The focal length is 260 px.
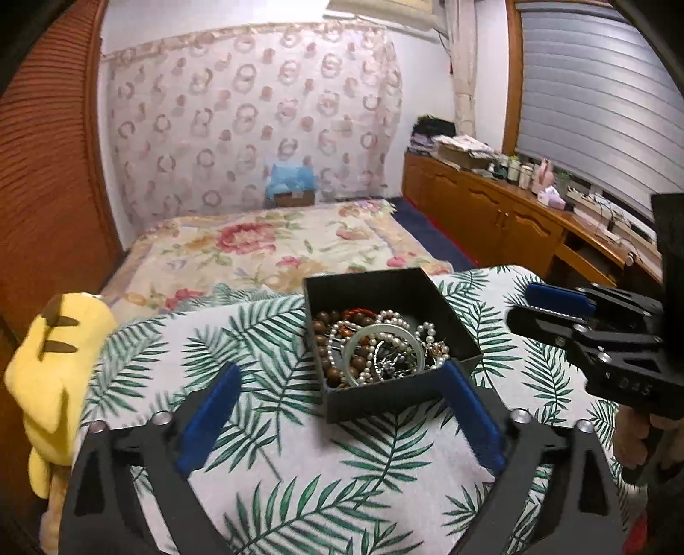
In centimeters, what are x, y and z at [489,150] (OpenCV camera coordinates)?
(99.1, -94.5, 138.5)

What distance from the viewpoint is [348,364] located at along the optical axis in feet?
0.726

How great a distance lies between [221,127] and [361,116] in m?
1.052

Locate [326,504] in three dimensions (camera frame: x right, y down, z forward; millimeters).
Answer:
(-11, 150, 140)

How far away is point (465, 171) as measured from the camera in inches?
57.35

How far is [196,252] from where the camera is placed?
3.117 feet

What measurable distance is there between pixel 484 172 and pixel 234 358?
1771mm

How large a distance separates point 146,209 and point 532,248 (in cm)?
259.4

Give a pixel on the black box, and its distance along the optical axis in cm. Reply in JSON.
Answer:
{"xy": [376, 406], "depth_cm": 18.9}

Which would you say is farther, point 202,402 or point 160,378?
point 160,378

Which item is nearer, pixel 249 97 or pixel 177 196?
pixel 249 97

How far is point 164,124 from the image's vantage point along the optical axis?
1.265m

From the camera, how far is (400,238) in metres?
1.109

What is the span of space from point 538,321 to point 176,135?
2.113m

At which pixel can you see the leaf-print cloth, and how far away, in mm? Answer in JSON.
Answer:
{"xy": [265, 333], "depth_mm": 269}

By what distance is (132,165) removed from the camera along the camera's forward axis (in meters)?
1.319

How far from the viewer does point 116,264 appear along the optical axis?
2.770 feet

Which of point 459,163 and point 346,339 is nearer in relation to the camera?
point 346,339

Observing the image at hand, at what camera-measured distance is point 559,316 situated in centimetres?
11.1

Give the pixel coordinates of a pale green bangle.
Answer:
(381, 337)
